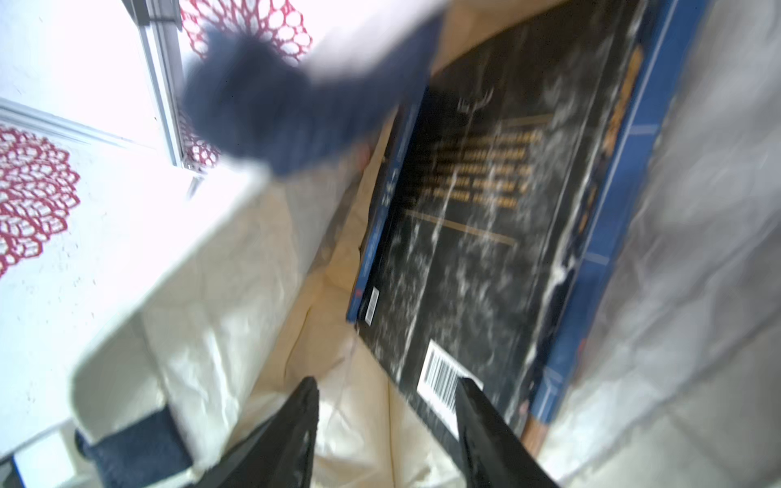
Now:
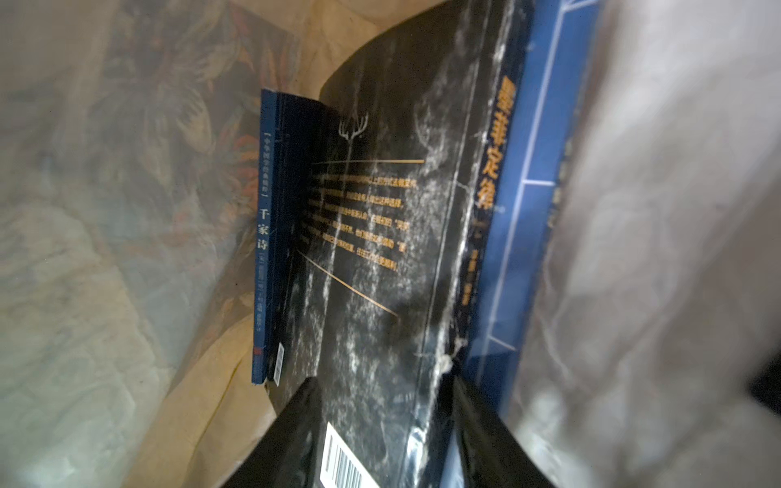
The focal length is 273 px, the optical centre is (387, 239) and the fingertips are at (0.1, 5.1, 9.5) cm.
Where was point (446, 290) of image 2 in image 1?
[567, 215]
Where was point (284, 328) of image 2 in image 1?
[380, 275]
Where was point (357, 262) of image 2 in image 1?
[473, 206]
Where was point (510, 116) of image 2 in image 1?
[636, 78]
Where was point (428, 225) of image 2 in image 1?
[552, 167]
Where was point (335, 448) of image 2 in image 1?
[436, 361]
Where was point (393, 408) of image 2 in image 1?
[502, 318]
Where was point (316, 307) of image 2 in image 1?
[422, 250]
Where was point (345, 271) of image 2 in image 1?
[459, 216]
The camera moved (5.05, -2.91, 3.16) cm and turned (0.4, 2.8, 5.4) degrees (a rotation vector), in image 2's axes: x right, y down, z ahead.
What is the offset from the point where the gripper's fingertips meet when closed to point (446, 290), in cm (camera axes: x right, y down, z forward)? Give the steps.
In image 1: (567, 215)
Lens distortion: small
Corrected for the turn = (567, 215) rotated by (-0.4, -2.8, -5.4) degrees = (545, 202)
Shift in x = 545 - 446 = 99 px
Pixels from centre = 545 - 387 = 158 px
Depth = (focal length · move right - pixels from centre · move ahead) / shift = (273 · 5.05 - 158 · 3.16) / 99 = (1378.65 - 499.28) / 99 = 879.37 / 99 = 8.9 cm
Right of the camera = (x - centre x) · depth / focal length = (446 - 387) · 8.9 / 273 = 1.9 cm
Down from the camera = (y - centre y) · depth / focal length = (290 - 239) · 8.9 / 273 = 1.7 cm
From the fingertips = (right, down, depth) - fingertips = (1.9, 1.7, 8.9) - (0.1, 5.1, 9.5) = (1.8, -3.4, -0.6) cm
Would the fingertips close on that exact spot? no
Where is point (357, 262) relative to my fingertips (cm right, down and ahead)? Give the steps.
In image 1: (473, 206)
Lens distortion: small
Corrected for the turn = (473, 206) rotated by (-0.4, -2.8, -5.4) degrees = (455, 201)
Shift in x = 455 - 357 = 98 px
Pixels from centre = 455 - 387 = 68 px
Depth = (focal length · move right - pixels from centre · move ahead) / shift = (273 · 5.05 - 68 · 3.16) / 98 = (1378.65 - 214.88) / 98 = 1163.77 / 98 = 11.9 cm
Right of the camera = (x - centre x) · depth / focal length = (357 - 387) · 11.9 / 273 = -1.3 cm
Down from the camera = (y - centre y) · depth / focal length = (262 - 239) · 11.9 / 273 = 1.0 cm
From the fingertips = (right, down, depth) - fingertips = (-1.3, 1.0, 11.9) - (0.1, 5.1, 9.5) = (-1.4, -4.1, 2.4) cm
Would the fingertips close on that exact spot? no
